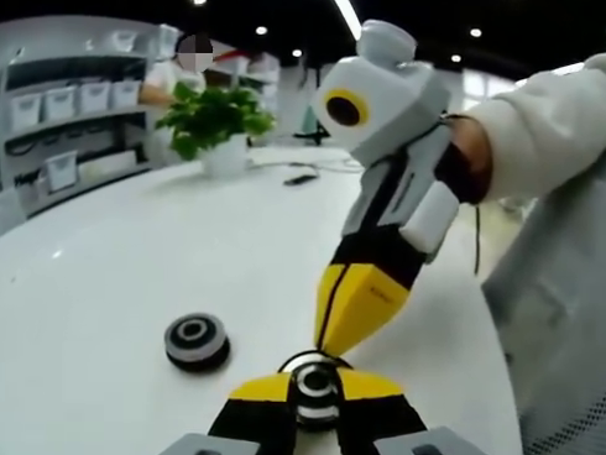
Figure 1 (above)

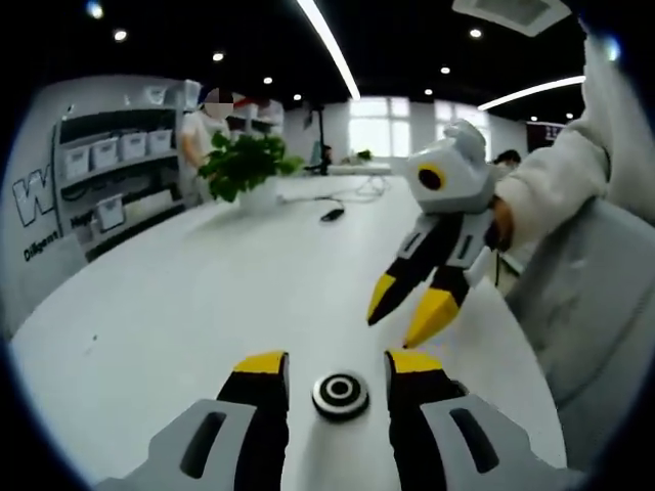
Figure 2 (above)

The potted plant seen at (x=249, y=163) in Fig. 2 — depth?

60.1 centimeters

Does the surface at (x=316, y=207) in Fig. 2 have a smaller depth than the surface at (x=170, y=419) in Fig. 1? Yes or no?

No

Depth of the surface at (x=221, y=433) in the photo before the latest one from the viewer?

5.5 centimeters

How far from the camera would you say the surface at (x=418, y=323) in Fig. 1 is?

17.7 centimeters

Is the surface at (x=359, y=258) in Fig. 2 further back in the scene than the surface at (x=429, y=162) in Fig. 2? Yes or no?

Yes

